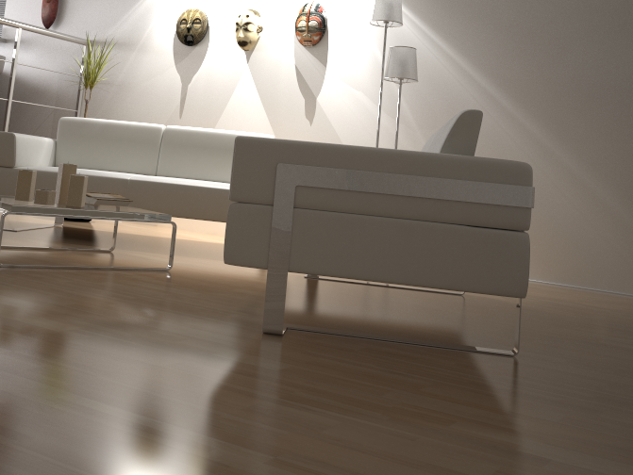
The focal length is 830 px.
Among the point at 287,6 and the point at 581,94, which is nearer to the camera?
the point at 581,94

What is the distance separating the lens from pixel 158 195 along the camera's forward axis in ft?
15.4

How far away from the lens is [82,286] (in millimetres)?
3093

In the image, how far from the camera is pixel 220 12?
6.25 meters

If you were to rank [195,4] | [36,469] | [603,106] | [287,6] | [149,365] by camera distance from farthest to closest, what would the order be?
[195,4] → [287,6] → [603,106] → [149,365] → [36,469]

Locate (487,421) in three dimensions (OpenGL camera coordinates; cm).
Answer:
(35, -37, -187)

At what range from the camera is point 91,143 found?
210 inches

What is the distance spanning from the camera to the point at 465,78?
210 inches

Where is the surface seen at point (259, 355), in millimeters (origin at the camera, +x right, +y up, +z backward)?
(-149, -299, -2252)

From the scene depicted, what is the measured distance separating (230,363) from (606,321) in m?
2.10

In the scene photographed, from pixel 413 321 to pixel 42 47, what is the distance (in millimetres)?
5344

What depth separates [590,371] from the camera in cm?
255

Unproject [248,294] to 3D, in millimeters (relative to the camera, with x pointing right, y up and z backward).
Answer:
(-267, -217, -3341)

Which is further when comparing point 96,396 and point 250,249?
point 250,249

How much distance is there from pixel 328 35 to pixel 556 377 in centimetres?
387

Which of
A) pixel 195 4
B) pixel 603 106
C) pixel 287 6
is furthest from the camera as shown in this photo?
pixel 195 4

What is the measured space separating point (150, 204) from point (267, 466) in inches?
135

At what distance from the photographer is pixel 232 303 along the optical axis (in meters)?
3.06

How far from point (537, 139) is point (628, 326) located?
1786 millimetres

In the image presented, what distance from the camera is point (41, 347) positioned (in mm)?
2063

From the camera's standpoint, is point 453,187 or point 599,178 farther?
point 599,178

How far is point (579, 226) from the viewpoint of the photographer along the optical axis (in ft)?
16.5

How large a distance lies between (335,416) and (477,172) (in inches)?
39.3
